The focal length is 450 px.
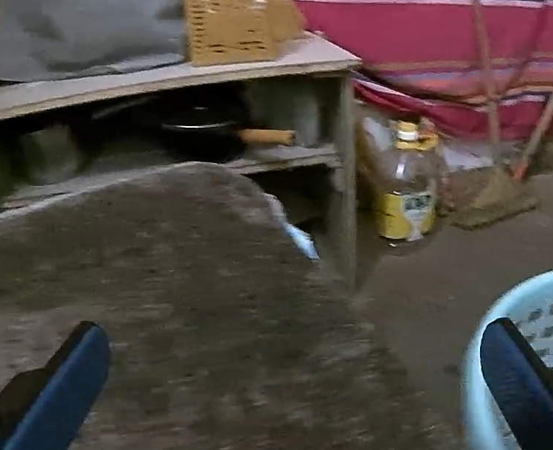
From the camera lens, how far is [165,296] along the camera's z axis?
33.4 cm

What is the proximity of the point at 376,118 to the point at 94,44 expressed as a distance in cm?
81.9

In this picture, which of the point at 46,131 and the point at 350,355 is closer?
the point at 350,355

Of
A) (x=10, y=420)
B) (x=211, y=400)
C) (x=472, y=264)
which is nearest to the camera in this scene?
(x=10, y=420)

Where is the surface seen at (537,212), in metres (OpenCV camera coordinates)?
(0.835, -0.030, 1.294)

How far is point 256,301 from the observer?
1.055 ft

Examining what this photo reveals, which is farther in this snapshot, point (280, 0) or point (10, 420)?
point (280, 0)

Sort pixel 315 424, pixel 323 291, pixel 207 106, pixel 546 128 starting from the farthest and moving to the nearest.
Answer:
pixel 546 128
pixel 207 106
pixel 323 291
pixel 315 424

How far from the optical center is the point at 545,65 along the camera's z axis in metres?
1.292

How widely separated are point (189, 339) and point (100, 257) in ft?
0.456

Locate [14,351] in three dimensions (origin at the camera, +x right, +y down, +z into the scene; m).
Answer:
(-0.194, 0.096, 0.289)

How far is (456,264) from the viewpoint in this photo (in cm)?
112.8

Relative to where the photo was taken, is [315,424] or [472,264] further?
[472,264]

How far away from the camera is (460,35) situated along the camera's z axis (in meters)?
1.184

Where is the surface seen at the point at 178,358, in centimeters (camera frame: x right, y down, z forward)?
(-6.4, 8.7, 28.2)

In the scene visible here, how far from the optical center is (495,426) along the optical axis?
203 millimetres

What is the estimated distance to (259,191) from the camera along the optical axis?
0.488 m

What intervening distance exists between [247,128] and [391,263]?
1.769ft

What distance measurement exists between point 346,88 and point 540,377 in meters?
0.770

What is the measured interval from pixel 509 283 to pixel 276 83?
2.468ft

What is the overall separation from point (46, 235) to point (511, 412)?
0.436 meters

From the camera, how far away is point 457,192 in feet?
4.421

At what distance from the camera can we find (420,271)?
112.1cm
